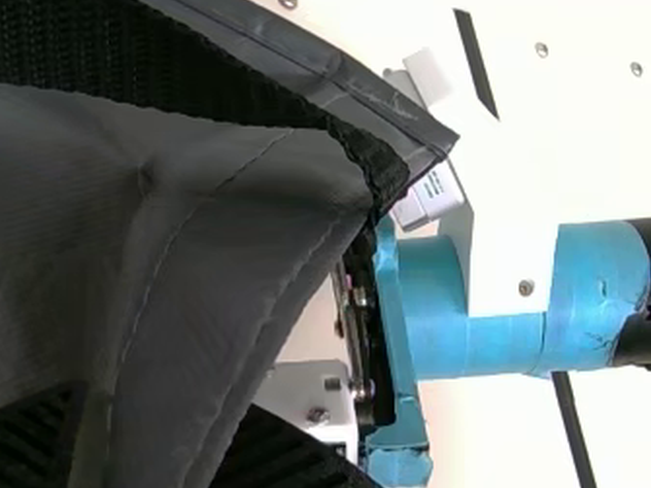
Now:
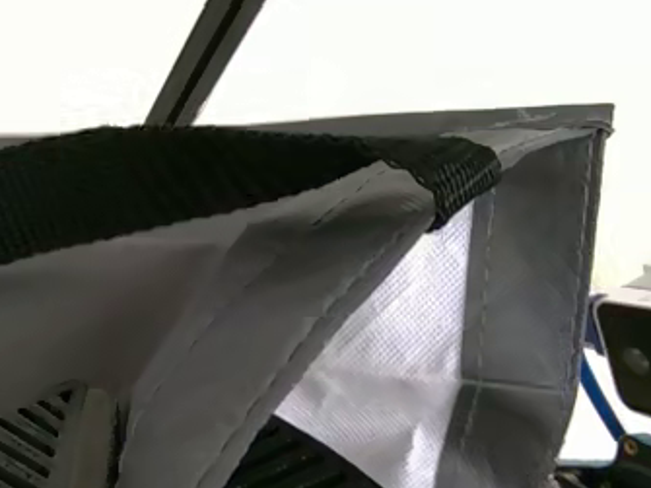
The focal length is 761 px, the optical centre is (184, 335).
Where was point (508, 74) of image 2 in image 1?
out of view
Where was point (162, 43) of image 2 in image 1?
out of view
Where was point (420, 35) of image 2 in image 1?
out of view
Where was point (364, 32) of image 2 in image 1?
out of view
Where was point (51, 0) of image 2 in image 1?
out of view
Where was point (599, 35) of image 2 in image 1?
out of view
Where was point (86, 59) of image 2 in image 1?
out of view
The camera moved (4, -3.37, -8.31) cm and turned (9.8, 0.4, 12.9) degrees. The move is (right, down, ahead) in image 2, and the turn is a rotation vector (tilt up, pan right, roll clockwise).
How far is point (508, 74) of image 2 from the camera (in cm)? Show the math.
Match in image 1: out of view, so can't triangulate
Depth ≈ 66.5 cm
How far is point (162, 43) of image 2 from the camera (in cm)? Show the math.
Match in image 1: out of view, so can't triangulate
Depth ≈ 44.9 cm
